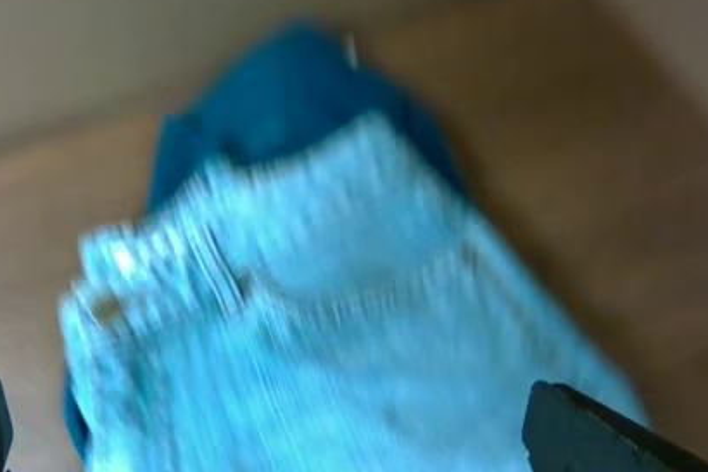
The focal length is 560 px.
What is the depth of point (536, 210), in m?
0.33
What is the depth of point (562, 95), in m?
0.37
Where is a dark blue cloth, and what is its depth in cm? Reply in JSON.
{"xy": [290, 92], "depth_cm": 35.4}
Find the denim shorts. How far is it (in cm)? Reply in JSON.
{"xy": [316, 332], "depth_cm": 28.9}
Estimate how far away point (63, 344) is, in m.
0.33
